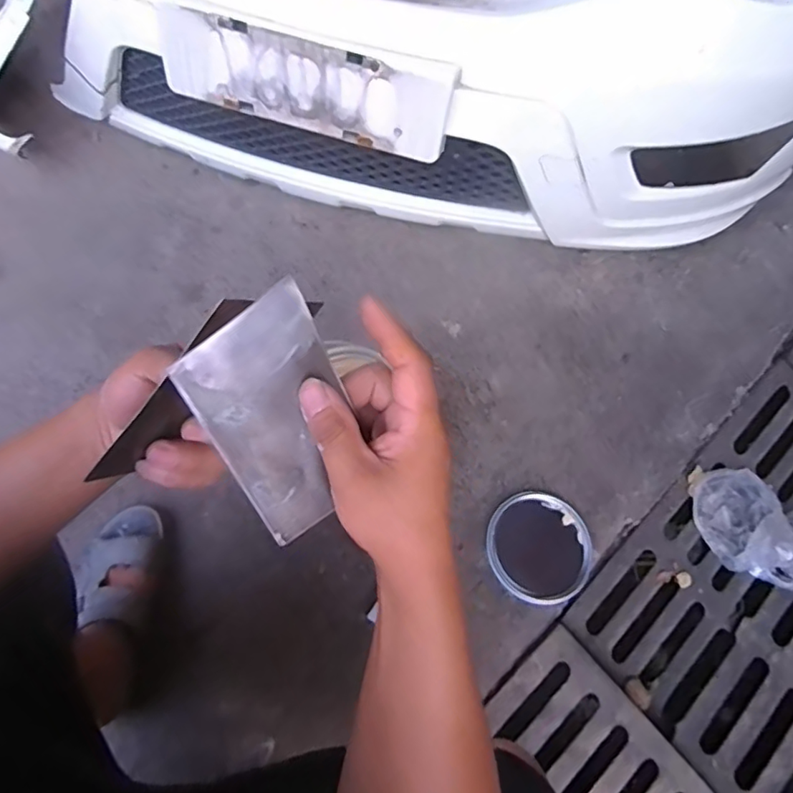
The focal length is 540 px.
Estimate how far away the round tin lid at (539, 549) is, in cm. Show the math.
Edges: (539, 491), (539, 606)
Physical size: about 16.9 cm
Size in the image = 606 - 491 = 115 px
Depth = focal length * physical size / size in the image = 540 * 16.9 / 115 = 79.4 cm
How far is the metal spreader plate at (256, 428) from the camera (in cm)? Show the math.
Edges: (213, 333), (331, 514)
Physical size: about 11.6 cm
Size in the image = sqrt((331 - 213)^2 + (514 - 333)^2) = 216 px
Depth = focal length * physical size / size in the image = 540 * 11.6 / 216 = 29.0 cm
